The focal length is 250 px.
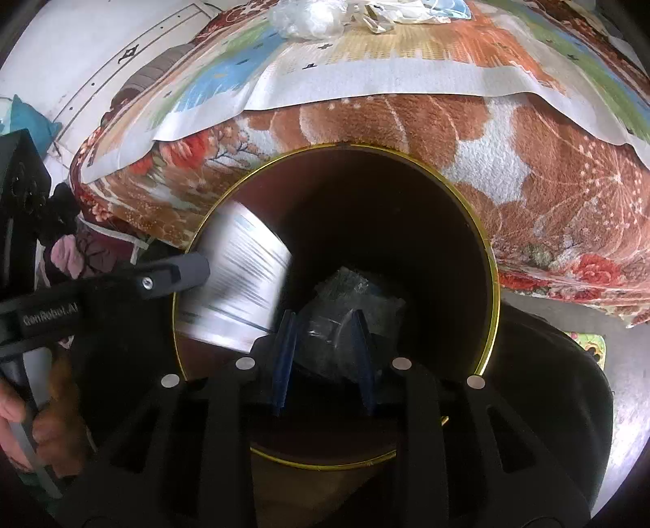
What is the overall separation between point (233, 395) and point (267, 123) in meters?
0.21

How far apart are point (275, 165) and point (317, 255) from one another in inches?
6.34

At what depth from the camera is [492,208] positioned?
0.578ft

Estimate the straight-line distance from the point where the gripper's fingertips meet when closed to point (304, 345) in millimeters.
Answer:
221

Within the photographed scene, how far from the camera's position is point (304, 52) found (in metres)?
0.20

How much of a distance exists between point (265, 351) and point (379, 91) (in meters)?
0.18

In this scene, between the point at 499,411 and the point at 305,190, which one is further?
the point at 305,190

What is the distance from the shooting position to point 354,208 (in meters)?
0.27

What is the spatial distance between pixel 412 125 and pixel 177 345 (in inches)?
9.82

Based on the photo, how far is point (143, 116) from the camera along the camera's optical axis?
32.4 centimetres

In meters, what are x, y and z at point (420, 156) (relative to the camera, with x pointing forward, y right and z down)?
(0.170, 0.074, -0.076)

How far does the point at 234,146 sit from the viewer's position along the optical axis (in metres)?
0.22

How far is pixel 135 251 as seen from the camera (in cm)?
65.4

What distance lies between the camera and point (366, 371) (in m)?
0.08

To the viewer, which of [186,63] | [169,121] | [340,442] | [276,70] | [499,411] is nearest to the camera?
[499,411]

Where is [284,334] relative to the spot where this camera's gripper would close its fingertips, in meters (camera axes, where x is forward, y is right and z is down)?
(-0.029, -0.017, -0.004)

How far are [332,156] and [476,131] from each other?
0.398ft

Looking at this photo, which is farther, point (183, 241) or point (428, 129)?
point (183, 241)

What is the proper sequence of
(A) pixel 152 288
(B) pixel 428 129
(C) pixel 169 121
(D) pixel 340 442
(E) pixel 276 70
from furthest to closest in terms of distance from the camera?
(C) pixel 169 121 > (E) pixel 276 70 > (B) pixel 428 129 > (D) pixel 340 442 > (A) pixel 152 288

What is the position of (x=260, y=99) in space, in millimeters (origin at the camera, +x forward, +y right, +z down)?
(187, -56, -141)

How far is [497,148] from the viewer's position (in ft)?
0.45

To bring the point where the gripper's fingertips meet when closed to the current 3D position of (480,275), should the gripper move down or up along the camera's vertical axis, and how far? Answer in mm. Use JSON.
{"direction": "up", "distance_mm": 25}

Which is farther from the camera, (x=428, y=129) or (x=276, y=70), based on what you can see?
(x=276, y=70)

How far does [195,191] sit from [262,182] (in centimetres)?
17.5

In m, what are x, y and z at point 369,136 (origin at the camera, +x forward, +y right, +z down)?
(0.178, 0.036, -0.095)

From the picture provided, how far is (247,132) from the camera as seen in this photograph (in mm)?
208

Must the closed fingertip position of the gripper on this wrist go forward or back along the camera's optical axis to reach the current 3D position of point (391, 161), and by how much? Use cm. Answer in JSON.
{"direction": "forward", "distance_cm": 4.9}
